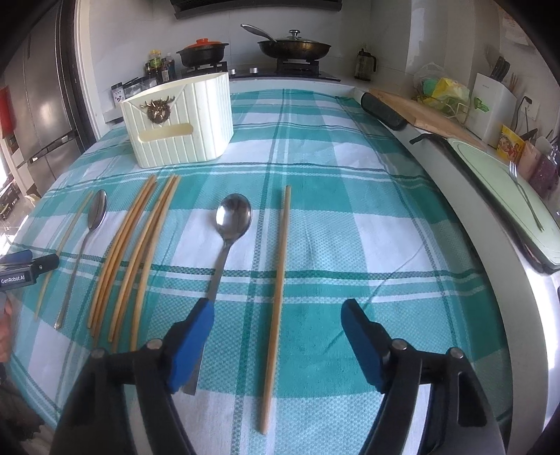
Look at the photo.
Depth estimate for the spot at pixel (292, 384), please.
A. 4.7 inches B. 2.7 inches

A.

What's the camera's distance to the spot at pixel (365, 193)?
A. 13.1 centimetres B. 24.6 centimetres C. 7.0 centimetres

B.

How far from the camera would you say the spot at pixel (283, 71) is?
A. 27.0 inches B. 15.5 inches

A.

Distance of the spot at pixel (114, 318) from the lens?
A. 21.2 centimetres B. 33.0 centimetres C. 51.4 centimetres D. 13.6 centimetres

D.

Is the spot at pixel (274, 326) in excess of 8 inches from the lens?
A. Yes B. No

B.

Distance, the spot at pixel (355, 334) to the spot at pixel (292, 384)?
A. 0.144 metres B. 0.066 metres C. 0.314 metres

B.

